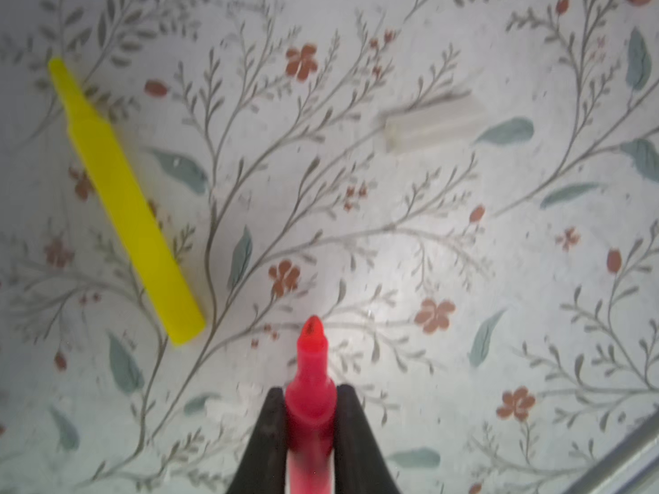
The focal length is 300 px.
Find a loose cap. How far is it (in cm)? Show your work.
Position in the image: (430, 124)
Endpoints: (383, 135), (486, 111)
Size in pixels = √((486 − 383)² + (135 − 111)²) = 106 px
Physical size ≈ 4.6 cm
Depth = focal length × physical size ÷ size in pixels = 300 × 4.6 ÷ 106 = 13.0 cm
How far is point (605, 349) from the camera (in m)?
0.148
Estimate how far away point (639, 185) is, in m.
0.137
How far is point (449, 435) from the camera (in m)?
0.154
